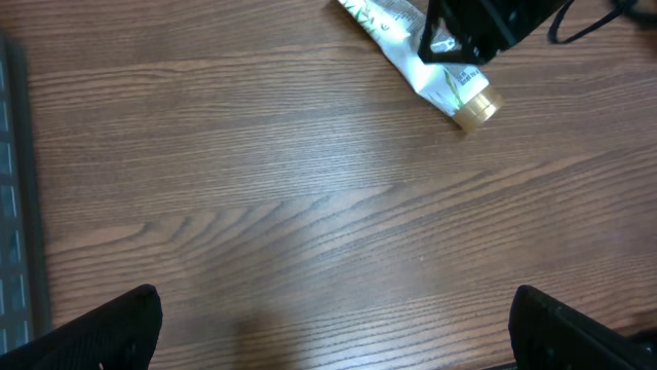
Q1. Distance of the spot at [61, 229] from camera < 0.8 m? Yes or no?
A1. yes

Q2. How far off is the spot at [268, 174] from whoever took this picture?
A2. I'd say 0.343 m.

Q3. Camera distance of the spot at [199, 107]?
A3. Maybe 0.342 m.

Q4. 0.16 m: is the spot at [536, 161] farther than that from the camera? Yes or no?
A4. yes

